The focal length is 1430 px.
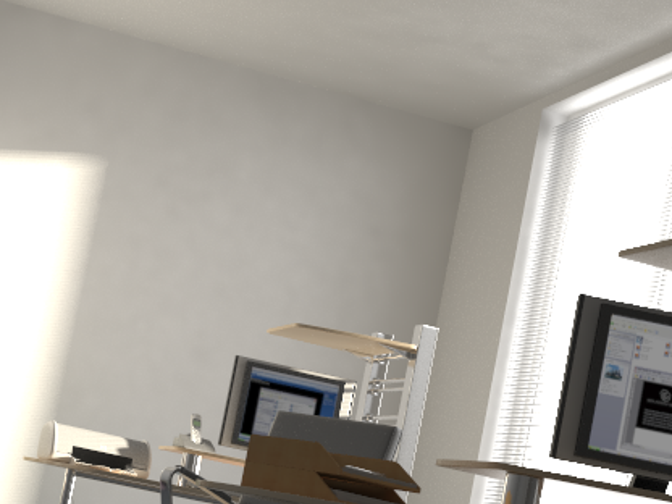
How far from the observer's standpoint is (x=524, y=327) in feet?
23.6

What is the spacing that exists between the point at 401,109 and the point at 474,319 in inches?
49.8

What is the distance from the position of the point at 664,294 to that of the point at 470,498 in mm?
1543

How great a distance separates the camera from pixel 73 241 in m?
7.27

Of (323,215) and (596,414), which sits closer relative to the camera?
(596,414)

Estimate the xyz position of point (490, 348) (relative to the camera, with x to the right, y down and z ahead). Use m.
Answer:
(0.76, 0.48, 7.22)

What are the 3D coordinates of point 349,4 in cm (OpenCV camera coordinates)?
(5, -110, 657)

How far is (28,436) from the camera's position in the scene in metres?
7.07

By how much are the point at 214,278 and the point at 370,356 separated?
1.51 meters

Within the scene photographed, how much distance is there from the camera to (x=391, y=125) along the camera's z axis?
7958mm

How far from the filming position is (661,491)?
3.35 metres

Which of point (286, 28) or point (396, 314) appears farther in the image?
point (396, 314)

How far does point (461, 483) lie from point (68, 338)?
2.10 m

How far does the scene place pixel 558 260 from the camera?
6997mm

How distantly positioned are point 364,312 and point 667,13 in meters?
2.40

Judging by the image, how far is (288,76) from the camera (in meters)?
7.74

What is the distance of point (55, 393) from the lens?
7142 millimetres

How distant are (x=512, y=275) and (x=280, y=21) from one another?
1.68 metres

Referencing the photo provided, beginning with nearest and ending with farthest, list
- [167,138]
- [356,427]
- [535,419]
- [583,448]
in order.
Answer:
[583,448], [356,427], [535,419], [167,138]

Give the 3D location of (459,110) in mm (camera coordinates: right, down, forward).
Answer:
(640, -738, 7822)

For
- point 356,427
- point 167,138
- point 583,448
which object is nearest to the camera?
point 583,448

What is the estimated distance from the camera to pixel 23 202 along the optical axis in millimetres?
7207

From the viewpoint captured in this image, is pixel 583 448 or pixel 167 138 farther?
pixel 167 138
